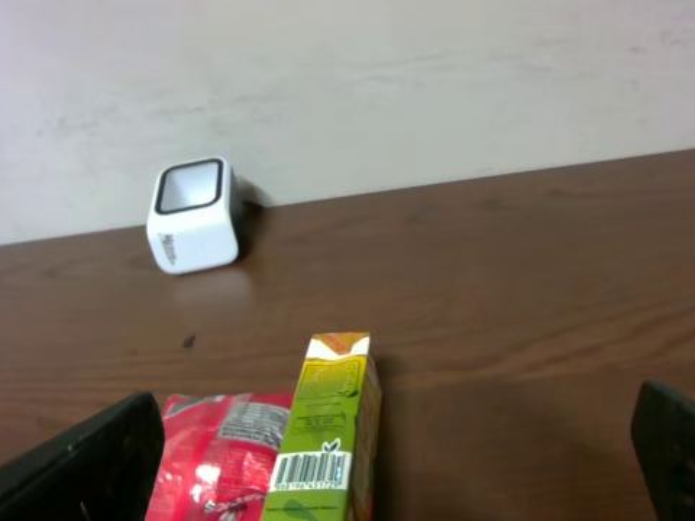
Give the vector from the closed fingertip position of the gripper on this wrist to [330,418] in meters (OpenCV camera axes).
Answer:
(-0.016, 0.046, 0.146)

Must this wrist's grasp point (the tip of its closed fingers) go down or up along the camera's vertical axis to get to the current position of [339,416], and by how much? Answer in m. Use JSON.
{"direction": "down", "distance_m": 0.045}

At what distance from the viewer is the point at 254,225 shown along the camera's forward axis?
1.975 feet

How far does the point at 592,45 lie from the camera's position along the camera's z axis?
50.4 cm

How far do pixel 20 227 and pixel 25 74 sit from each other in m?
0.22

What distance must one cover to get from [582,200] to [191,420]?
1.435ft

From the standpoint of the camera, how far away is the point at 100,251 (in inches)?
24.65

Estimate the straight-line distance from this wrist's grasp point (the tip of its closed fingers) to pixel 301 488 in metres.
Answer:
0.14

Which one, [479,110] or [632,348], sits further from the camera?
[479,110]

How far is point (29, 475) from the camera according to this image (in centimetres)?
6.9

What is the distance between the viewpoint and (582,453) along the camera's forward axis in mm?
253

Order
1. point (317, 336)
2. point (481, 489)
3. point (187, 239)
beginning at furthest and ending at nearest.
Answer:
point (187, 239) > point (317, 336) > point (481, 489)

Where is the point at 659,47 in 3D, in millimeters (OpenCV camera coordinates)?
(353, -242, 497)

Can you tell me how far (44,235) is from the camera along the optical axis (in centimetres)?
69.9

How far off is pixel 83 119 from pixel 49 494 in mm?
639

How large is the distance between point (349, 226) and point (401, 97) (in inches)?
6.54

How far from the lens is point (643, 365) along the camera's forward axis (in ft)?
0.96

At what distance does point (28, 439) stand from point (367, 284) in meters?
0.28

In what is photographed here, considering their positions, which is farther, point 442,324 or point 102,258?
point 102,258

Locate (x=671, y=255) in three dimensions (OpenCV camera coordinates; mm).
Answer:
(281, -4, 383)

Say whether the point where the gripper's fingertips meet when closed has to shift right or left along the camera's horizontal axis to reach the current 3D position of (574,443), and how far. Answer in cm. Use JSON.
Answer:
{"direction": "right", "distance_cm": 12.2}

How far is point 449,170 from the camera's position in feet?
1.95

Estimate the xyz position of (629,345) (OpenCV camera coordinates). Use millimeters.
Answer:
(196, 59, 311)

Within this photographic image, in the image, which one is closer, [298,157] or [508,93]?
[508,93]

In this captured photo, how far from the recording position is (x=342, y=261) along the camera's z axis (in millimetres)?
486

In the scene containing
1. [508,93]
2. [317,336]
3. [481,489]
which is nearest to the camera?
[481,489]

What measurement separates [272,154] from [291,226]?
0.10m
